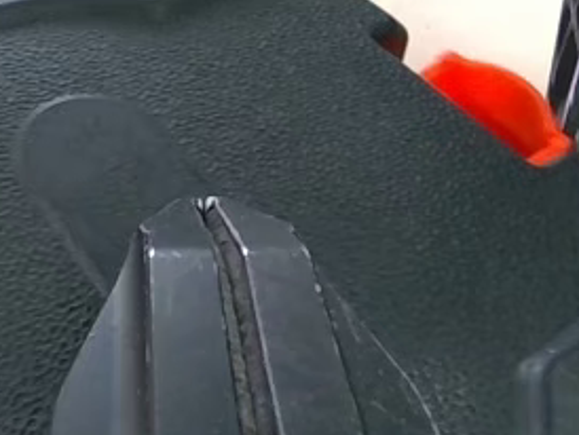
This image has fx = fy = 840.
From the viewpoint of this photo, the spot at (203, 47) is 132 mm away.
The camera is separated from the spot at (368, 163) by 125 mm.
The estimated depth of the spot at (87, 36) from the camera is 127 mm.
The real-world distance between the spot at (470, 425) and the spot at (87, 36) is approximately 77 mm.
